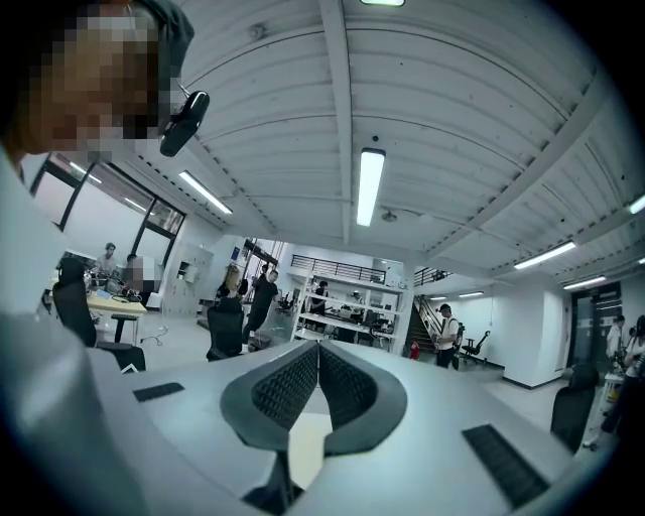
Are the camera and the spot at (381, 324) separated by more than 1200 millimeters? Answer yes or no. Yes
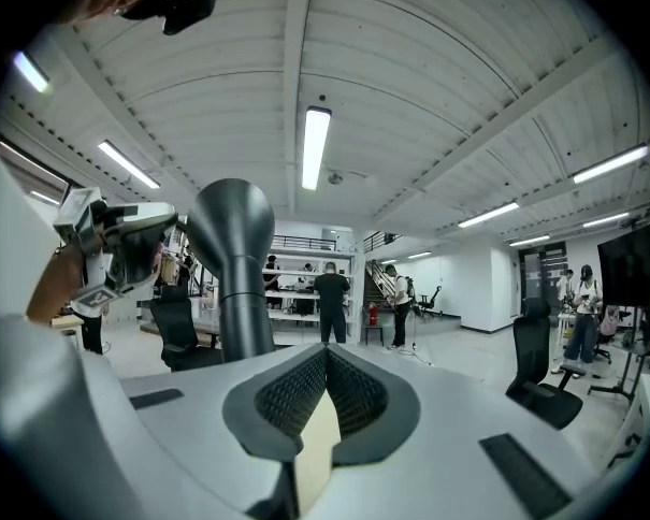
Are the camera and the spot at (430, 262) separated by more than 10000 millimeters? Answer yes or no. No
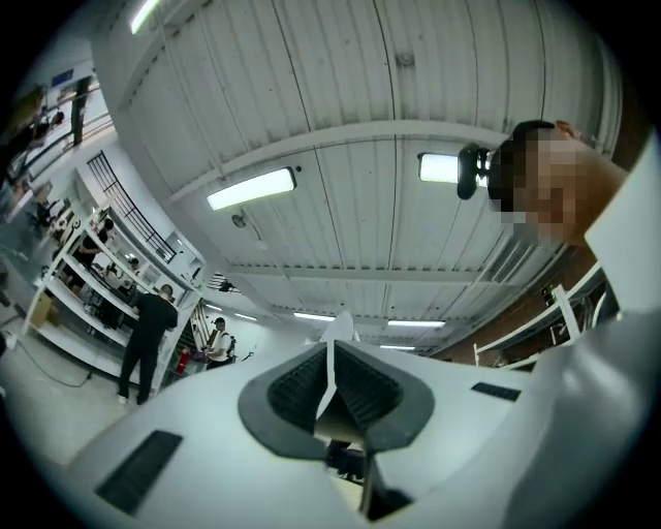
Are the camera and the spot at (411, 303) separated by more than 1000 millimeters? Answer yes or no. Yes
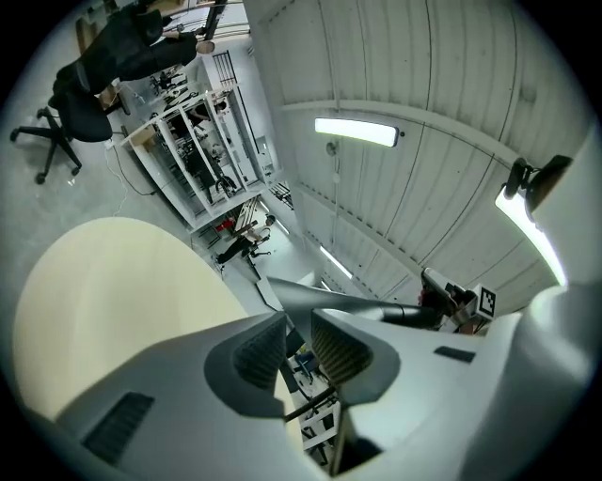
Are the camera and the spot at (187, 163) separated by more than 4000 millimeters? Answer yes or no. No
